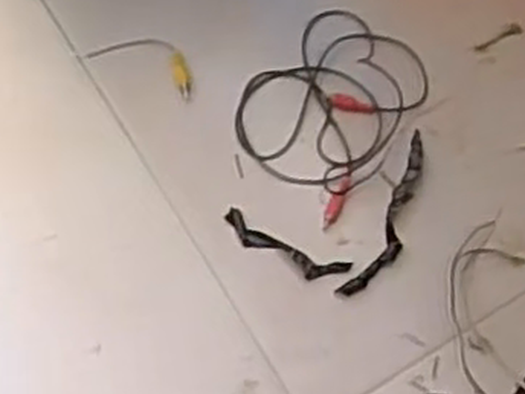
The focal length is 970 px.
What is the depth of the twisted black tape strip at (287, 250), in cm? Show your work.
Opposite edges: (224, 215), (344, 273)
Actual span ≈ 10.8 cm
Span in pixels = √((344 − 224)² + (273 − 215)²) = 133 px
Distance = focal length × actual span / span in pixels = 970 × 10.8 / 133 = 78.8 cm
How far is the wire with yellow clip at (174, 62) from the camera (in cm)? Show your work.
Opposite edges: (78, 53), (191, 97)
Actual span ≈ 10.3 cm
Span in pixels = √((191 − 78)² + (97 − 53)²) = 121 px
Distance = focal length × actual span / span in pixels = 970 × 10.3 / 121 = 82.6 cm
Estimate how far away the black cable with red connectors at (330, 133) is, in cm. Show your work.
Opposite edges: (389, 35), (272, 178)
Actual span ≈ 15.5 cm
Span in pixels = √((389 − 272)² + (178 − 35)²) = 185 px
Distance = focal length × actual span / span in pixels = 970 × 15.5 / 185 = 81.3 cm
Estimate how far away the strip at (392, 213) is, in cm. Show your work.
Opposite edges: (421, 132), (340, 296)
Actual span ≈ 15.1 cm
Span in pixels = √((421 − 340)² + (296 − 132)²) = 183 px
Distance = focal length × actual span / span in pixels = 970 × 15.1 / 183 = 80.0 cm
